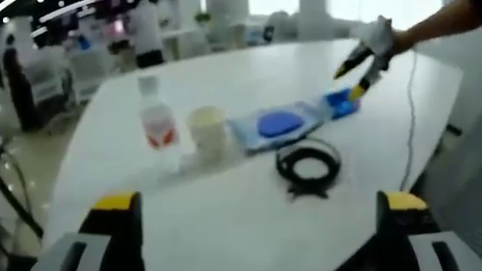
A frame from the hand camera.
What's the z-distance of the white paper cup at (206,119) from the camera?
The estimated depth of the white paper cup at (206,119) from the camera is 351 mm.
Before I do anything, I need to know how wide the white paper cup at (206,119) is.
The width of the white paper cup at (206,119) is 58 mm.
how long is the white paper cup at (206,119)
The span of the white paper cup at (206,119) along its longest direction is 102 mm.
